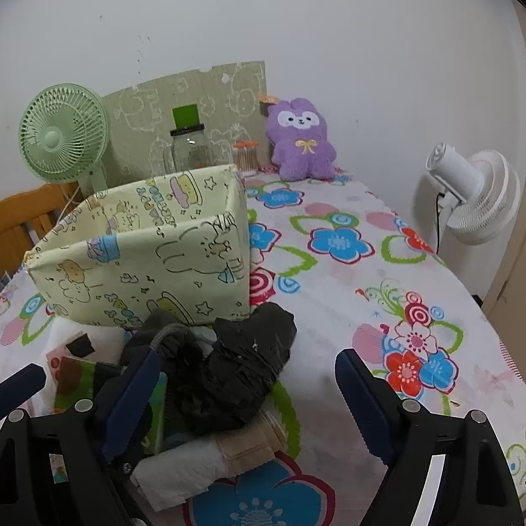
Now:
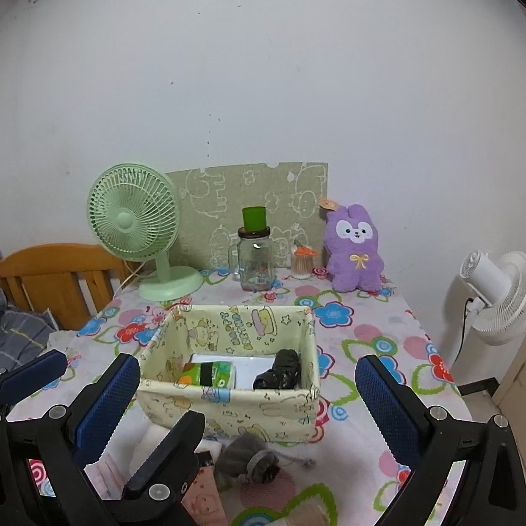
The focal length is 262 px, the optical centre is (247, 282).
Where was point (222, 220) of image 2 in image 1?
[158, 132]
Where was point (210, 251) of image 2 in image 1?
[150, 166]
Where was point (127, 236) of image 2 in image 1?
[55, 155]
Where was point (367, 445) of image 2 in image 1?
[331, 317]
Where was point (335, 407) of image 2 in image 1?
[283, 278]
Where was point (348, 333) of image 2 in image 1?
[297, 211]
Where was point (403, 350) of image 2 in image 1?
[366, 222]
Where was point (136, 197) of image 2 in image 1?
[63, 114]
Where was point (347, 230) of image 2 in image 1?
[290, 118]
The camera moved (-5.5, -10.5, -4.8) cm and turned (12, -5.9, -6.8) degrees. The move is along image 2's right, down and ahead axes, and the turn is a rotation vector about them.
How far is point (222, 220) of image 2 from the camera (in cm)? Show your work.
In image 1: (158, 132)
Lens distortion: too large to triangulate
Depth by eye ≈ 68.0 cm
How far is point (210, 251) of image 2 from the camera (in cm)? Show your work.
In image 1: (150, 166)
Lens distortion: too large to triangulate
Depth by eye ≈ 72.1 cm
